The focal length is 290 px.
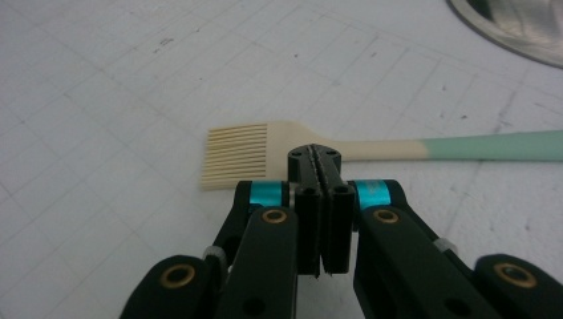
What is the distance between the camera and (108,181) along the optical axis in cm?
13.0

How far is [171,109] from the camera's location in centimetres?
15.1

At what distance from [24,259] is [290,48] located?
162mm

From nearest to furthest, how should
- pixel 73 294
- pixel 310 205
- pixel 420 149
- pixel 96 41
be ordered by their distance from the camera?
1. pixel 310 205
2. pixel 73 294
3. pixel 420 149
4. pixel 96 41

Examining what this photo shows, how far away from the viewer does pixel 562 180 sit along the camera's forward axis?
12.1 centimetres

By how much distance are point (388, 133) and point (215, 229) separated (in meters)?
0.090

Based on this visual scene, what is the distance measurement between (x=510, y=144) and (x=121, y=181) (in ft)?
0.570

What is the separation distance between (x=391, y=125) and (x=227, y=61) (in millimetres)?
99

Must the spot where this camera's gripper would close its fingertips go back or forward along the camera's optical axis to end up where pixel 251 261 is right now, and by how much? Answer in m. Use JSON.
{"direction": "back", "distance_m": 0.060}

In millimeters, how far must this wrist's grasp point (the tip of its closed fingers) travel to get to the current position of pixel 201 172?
48

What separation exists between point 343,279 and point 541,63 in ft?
0.541

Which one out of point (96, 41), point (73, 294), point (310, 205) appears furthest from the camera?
point (96, 41)

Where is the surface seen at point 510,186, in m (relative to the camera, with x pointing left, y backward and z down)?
(-0.097, -0.121, 0.012)

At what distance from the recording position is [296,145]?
13.5 cm

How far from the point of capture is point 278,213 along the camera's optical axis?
66mm

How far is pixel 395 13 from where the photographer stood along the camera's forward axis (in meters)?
0.188

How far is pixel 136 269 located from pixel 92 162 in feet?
0.194

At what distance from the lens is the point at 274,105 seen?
0.150m

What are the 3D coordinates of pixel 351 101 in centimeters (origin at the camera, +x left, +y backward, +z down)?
(-3.6, -14.9, -3.0)

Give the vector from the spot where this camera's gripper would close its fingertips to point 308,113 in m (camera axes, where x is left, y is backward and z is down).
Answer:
(-0.005, -0.034, -0.029)

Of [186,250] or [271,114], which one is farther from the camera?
[271,114]

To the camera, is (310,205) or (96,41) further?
(96,41)

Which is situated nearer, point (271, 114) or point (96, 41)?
point (271, 114)

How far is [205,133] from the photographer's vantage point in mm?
142

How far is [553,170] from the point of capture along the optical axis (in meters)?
0.124

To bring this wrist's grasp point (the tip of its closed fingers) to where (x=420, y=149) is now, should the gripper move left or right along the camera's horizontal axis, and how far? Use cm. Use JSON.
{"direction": "right", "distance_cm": 5.4}

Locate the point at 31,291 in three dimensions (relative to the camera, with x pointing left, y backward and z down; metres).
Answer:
(0.092, -0.106, 0.049)
